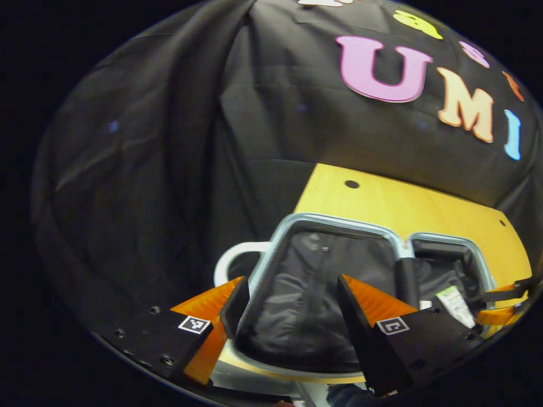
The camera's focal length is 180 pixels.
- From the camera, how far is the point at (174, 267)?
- approx. 19.4 in
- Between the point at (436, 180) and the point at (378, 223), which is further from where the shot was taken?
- the point at (436, 180)
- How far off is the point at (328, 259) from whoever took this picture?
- approx. 10.4 in
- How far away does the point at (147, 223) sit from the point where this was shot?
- approx. 15.4 in
